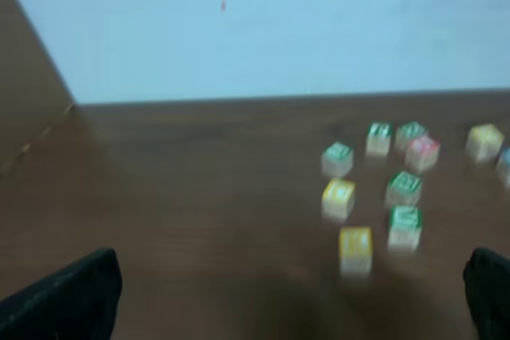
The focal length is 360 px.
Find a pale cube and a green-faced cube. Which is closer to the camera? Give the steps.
Pale cube: pixel (356, 236), depth ≈ 36.1 cm
Green-faced cube: pixel (336, 157), depth ≈ 45.5 cm
Compare the depths: 36.1 < 45.5
Closer: pale cube
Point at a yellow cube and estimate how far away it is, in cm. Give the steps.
Pixel: (339, 193)
Edges: (338, 179), (338, 219)
Size in the image = 219 − 179 = 40 px
Real size ≈ 4.6 cm
Distance from the camera = focal length × real size / size in the image = 360 × 4.6 / 40 = 41.4 cm
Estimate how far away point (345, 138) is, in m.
0.534
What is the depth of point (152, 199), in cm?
47.5
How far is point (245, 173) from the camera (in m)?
0.496
